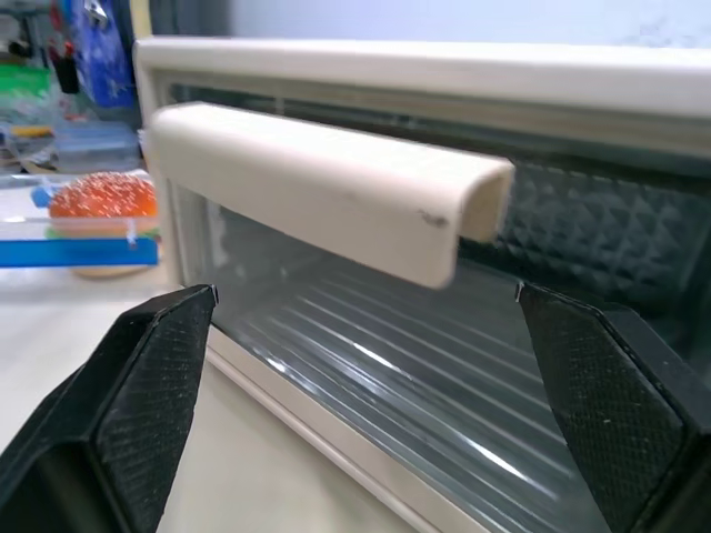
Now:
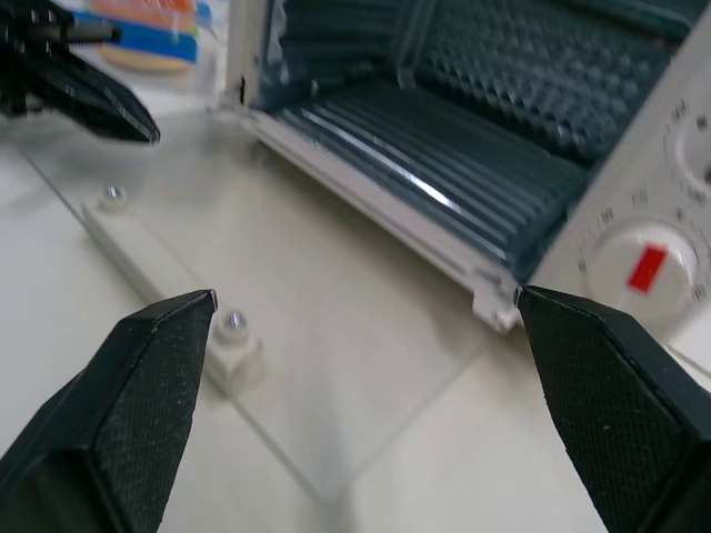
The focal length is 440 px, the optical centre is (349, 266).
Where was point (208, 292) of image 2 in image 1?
on the gripper
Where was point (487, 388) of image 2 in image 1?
out of view
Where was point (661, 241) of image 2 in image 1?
out of view
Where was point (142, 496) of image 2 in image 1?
on the gripper
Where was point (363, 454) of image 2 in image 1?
out of view
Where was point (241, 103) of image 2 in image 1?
hidden
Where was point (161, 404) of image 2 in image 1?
on the gripper
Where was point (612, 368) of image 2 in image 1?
on the gripper
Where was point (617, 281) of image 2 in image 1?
out of view
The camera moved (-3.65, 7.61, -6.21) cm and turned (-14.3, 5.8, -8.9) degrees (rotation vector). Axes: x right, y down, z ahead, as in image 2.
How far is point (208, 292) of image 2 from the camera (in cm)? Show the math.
In image 1: it moves with the camera, so can't triangulate
Estimated depth ≈ 10.2 cm
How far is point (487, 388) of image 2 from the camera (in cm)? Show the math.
In image 1: out of view, so can't triangulate
Estimated depth ≈ 23.4 cm
